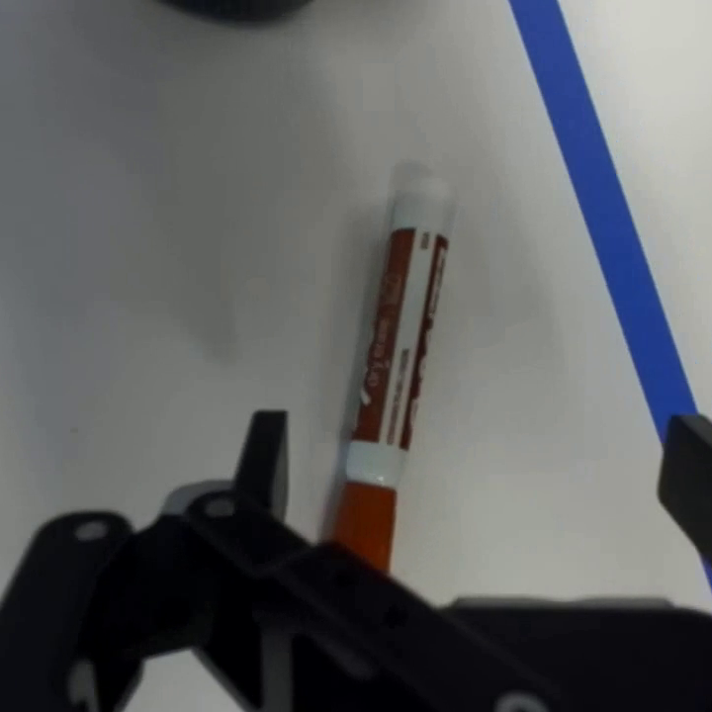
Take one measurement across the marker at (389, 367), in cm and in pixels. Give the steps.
Real size ≈ 1.7 cm
Opposite edges: (366, 363), (423, 373)
Apparent size = sqrt((423 - 366)^2 + (373 - 363)^2) = 58 px
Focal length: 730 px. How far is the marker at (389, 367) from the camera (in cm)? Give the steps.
Distance from the camera = focal length * real size / apparent size = 730 * 1.7 / 58 = 21.4 cm
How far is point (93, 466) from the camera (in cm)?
18.2
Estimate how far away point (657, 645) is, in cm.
8.9
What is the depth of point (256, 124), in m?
0.212
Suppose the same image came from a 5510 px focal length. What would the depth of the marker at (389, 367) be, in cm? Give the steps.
Distance from the camera = focal length * real size / apparent size = 5510 * 1.7 / 58 = 161.5 cm
